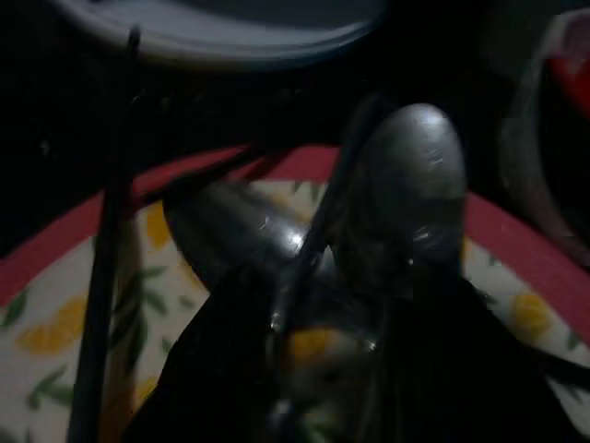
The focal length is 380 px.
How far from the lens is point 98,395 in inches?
3.57

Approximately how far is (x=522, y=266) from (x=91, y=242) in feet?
0.478

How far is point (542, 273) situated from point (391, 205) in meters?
0.064

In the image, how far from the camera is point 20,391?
0.092 m

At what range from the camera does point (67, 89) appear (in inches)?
7.51

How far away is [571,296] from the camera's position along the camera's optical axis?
0.409ft

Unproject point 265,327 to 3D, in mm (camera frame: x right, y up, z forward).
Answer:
(-7, -25, 86)

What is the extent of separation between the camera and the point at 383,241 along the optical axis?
11.1 centimetres

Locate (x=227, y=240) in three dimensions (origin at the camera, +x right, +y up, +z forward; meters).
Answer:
(-0.023, -0.007, 0.125)

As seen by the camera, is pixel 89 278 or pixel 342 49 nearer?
pixel 89 278

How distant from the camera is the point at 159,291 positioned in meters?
0.115

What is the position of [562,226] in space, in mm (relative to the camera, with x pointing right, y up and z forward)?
(98, -3, 137)

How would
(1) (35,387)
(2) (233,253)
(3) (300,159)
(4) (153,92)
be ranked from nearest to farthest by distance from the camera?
(1) (35,387)
(2) (233,253)
(3) (300,159)
(4) (153,92)

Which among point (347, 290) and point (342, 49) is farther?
point (342, 49)

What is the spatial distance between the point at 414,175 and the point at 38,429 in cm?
11.7

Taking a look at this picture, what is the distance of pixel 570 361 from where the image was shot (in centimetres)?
11.4

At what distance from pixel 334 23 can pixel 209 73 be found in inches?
3.25

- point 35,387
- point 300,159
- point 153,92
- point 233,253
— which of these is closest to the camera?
point 35,387

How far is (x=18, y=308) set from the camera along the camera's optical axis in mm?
104

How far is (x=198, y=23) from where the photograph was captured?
0.695 ft

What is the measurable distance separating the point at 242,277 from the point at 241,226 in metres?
0.033

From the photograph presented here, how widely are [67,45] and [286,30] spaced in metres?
0.124

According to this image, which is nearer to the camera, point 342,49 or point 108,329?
point 108,329
